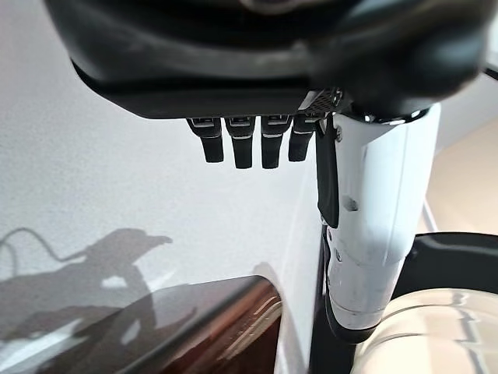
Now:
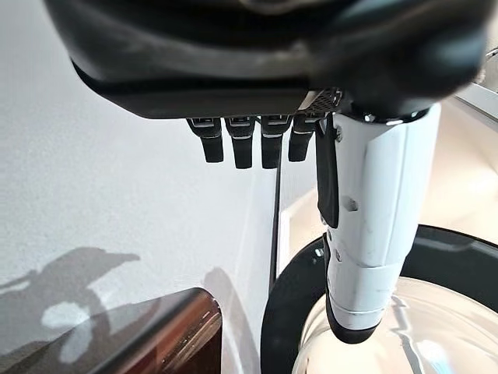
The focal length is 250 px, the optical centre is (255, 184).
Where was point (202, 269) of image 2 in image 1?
[251, 261]
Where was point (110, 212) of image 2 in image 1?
[171, 199]
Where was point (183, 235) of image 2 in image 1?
[234, 226]
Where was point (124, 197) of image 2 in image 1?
[184, 186]
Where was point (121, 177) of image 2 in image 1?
[182, 167]
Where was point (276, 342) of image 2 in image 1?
[327, 342]
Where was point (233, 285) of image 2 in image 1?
[278, 280]
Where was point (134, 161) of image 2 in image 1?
[193, 153]
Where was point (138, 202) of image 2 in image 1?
[195, 192]
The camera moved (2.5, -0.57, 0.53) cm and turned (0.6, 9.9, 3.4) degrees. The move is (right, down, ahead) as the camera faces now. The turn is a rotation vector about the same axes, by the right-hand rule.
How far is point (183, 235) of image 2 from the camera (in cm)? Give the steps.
In image 1: (234, 226)
Lens distortion: small
Corrected for the turn = (234, 226) rotated by (-0.6, -9.9, -3.4) degrees = (192, 232)
Shift in x = 192 - 183 = 9 px, too small to triangulate
Depth ≈ 73.2 cm
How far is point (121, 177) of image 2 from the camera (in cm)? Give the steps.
In image 1: (182, 167)
Lens distortion: small
Corrected for the turn = (182, 167) rotated by (-0.6, -9.9, -3.4) degrees = (131, 175)
Shift in x = 131 - 121 = 10 px
Pixels from centre = 131 - 255 = -124 px
Depth = (focal length × move right - pixels from centre × move ahead) / shift = (250 × 2.5 - (-124) × 0.53) / 10 = (625 - (-65.72)) / 10 = 690.72 / 10 = 69.1 cm
